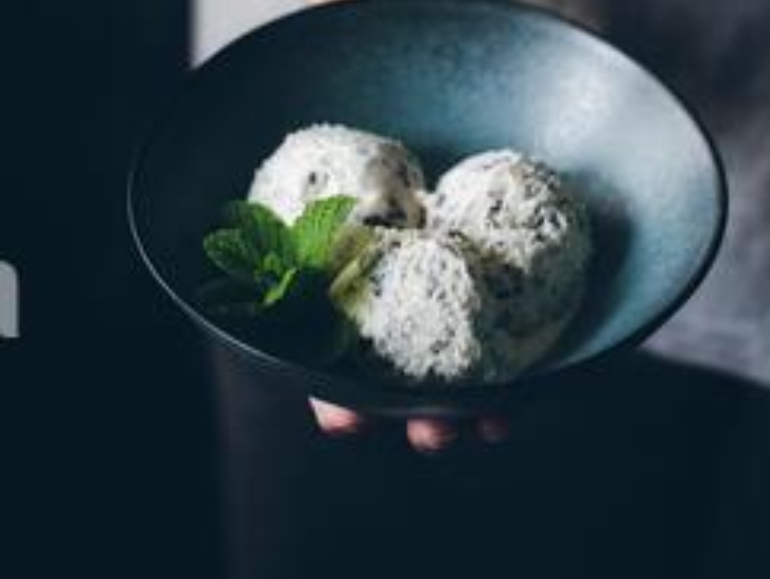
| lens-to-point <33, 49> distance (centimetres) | 125.0 |
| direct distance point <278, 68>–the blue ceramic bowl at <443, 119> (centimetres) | 5.9 |
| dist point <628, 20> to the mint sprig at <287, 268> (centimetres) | 21.8 |
